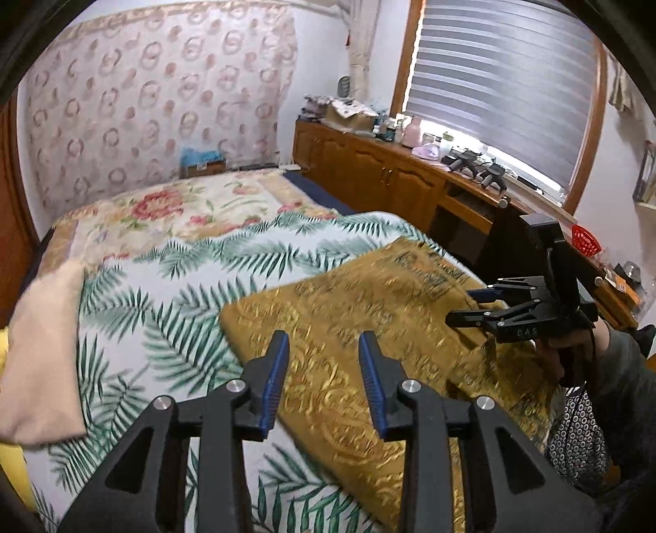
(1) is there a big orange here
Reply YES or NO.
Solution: NO
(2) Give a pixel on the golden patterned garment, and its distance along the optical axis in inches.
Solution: 369,320, 10.5 inches
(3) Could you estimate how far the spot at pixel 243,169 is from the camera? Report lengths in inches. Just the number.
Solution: 73.7
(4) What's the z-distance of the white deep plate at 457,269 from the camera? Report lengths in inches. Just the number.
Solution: not in view
